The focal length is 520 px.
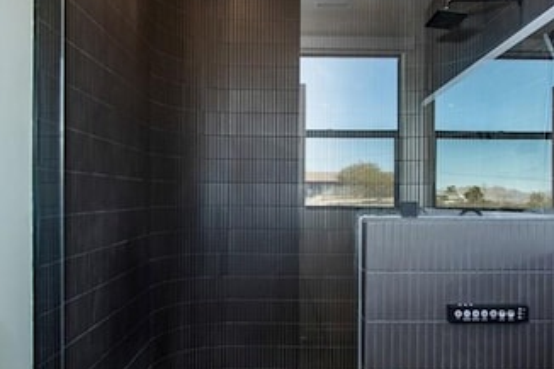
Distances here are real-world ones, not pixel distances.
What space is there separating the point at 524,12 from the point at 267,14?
190cm

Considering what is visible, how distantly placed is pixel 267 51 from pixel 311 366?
2124 millimetres

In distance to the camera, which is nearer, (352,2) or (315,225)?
(352,2)

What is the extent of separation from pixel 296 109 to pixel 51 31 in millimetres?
1967

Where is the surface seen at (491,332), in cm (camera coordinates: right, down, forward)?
(71, 49, 166)

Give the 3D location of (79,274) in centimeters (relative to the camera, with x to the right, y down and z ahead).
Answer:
(-78, 36, 208)

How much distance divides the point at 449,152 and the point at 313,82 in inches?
28.5

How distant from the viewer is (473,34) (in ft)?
7.13

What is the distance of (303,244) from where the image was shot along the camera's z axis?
277 cm

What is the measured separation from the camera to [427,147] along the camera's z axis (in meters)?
2.11

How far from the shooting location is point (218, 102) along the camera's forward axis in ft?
12.0

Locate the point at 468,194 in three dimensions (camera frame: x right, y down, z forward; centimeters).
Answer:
(75, 4, 197)

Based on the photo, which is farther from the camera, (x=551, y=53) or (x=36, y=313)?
(x=551, y=53)

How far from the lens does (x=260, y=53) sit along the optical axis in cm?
365

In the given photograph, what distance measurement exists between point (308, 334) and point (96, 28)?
1948 mm

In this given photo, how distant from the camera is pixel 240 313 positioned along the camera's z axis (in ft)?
11.9

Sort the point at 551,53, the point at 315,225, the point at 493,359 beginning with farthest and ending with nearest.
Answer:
1. the point at 315,225
2. the point at 551,53
3. the point at 493,359

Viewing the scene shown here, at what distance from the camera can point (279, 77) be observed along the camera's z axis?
364cm

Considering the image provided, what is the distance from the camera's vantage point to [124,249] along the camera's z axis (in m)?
2.73

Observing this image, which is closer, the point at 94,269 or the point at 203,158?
the point at 94,269

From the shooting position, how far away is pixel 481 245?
5.48ft

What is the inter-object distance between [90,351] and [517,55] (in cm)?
218

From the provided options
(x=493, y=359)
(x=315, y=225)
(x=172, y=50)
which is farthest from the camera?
(x=172, y=50)
